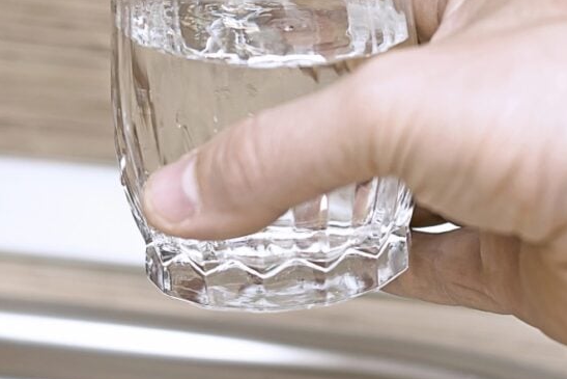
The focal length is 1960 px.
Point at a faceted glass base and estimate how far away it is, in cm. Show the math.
Position in the image: (279, 276)
Endpoints: (151, 280), (406, 266)
Apparent size = √((406 - 151)² + (280 - 266)²) = 255 px
Real size ≈ 6.8 cm
Distance from the camera = focal length · real size / apparent size = 1960 · 6.8 / 255 = 52.3 cm
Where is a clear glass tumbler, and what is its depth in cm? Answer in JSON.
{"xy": [249, 75], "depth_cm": 49.5}
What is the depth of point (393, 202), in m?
0.522
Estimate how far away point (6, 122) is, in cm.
82.2
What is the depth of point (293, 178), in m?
0.487
